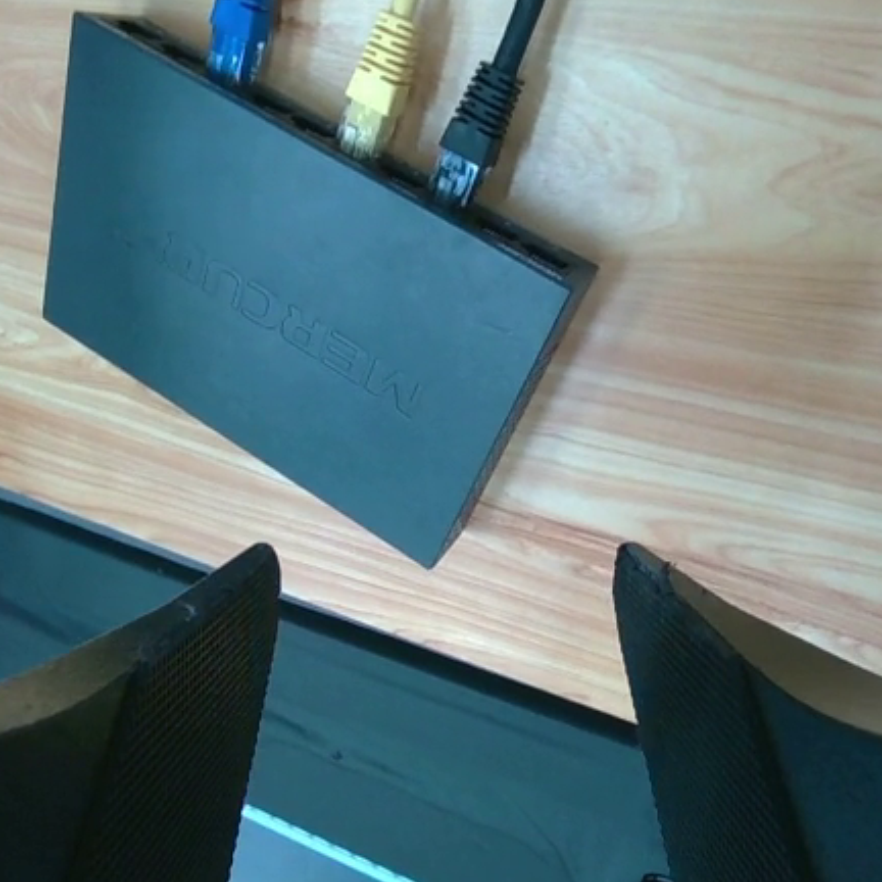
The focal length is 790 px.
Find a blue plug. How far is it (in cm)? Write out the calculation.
Pixel: (241, 9)
Edges: (210, 23), (271, 28)
Size in the image = √((271 - 210)² + (28 - 23)²) = 61 px
Actual size ≈ 1.6 cm
Distance = focal length · actual size / size in the image = 790 · 1.6 / 61 = 20.7 cm
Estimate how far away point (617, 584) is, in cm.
14.9
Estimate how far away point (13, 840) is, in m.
0.061
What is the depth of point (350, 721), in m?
0.321
